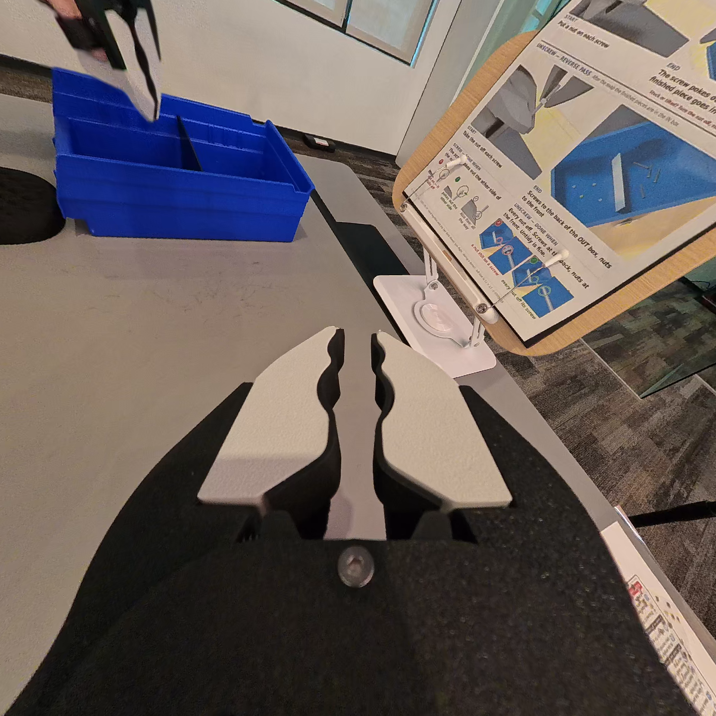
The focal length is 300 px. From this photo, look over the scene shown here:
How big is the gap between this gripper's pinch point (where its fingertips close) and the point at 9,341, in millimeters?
344

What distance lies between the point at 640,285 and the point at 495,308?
12.0 centimetres

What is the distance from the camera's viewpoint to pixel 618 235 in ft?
0.91

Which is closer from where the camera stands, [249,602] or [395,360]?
[249,602]

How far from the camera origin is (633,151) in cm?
27.3

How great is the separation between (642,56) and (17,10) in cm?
295.6

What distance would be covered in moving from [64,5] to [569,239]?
0.52 m

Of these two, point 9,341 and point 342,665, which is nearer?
point 342,665

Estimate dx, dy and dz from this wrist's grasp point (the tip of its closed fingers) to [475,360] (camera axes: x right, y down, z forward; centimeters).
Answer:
(19.7, 1.5, 35.8)

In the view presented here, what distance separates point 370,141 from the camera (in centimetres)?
306.0

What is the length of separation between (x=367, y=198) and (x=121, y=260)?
54.4cm

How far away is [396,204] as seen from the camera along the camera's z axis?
0.45 meters

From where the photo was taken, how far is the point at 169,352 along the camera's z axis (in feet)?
1.06

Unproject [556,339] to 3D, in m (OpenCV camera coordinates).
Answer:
(0.202, -0.019, 0.305)

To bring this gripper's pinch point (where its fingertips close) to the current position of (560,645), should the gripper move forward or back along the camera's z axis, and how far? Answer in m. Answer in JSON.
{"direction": "back", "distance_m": 0.102}

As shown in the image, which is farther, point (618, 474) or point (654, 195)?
point (618, 474)

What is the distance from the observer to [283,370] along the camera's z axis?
0.324 ft

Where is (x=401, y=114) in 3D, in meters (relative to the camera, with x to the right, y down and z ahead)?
(0.428, -2.417, 2.984)

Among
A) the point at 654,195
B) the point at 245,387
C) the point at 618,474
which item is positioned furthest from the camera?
the point at 618,474

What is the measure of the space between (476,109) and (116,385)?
51.4cm

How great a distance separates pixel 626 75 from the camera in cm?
28.2

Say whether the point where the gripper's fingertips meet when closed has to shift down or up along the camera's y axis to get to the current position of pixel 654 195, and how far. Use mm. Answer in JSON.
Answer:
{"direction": "up", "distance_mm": 131}

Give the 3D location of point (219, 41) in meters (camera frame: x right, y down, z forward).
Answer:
(-0.938, -2.149, 2.040)

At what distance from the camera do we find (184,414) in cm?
29.1

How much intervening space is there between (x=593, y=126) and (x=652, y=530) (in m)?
1.93

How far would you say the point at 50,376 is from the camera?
0.27 m

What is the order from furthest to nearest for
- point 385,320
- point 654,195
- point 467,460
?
1. point 385,320
2. point 654,195
3. point 467,460
